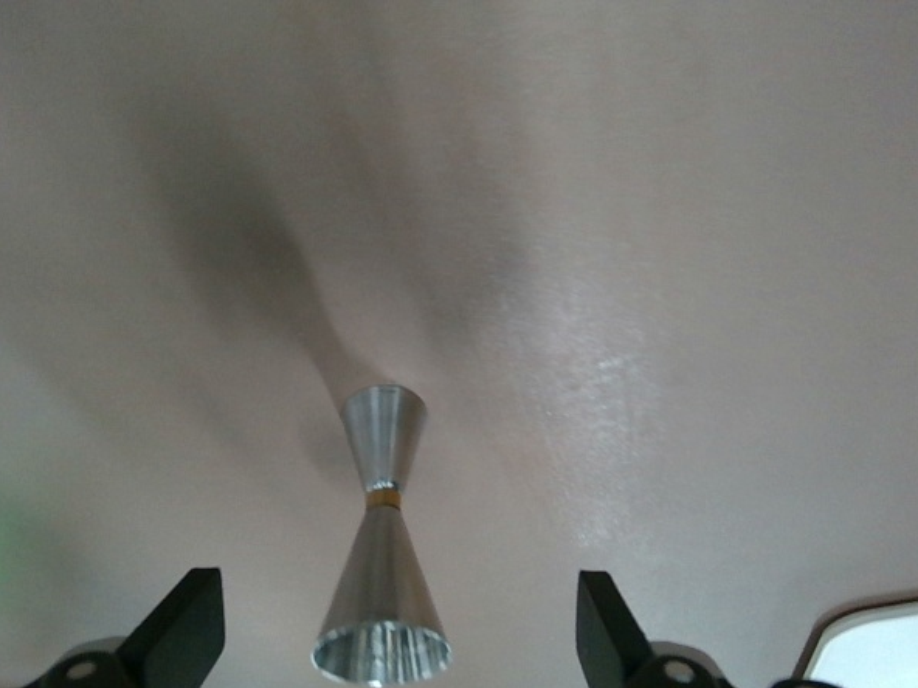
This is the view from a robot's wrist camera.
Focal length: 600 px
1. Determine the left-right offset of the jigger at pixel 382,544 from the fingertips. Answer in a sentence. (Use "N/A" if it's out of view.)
Taken left-right from the claw, the jigger at pixel 382,544 is located 0.010 m to the left.
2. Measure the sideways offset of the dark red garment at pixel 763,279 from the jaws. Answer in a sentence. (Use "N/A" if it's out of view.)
N/A
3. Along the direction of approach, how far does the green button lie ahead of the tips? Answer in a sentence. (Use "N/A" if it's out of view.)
N/A
